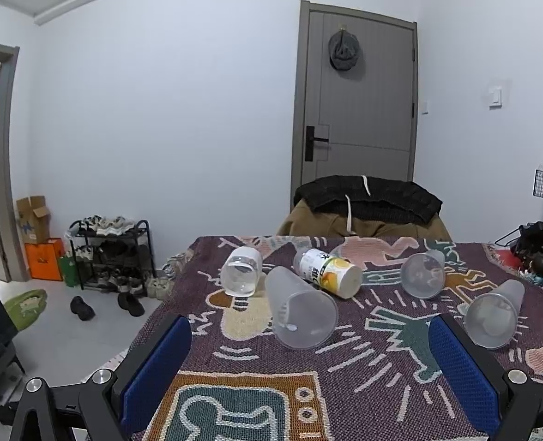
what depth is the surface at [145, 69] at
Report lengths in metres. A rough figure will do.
1.6
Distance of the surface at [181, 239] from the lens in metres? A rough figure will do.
1.9
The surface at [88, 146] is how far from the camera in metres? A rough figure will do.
1.8
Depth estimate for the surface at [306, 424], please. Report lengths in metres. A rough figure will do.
0.2
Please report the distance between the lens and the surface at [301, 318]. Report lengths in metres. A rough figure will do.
0.3
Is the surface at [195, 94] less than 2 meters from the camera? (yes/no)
yes
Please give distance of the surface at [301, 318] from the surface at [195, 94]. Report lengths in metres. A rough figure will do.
1.8
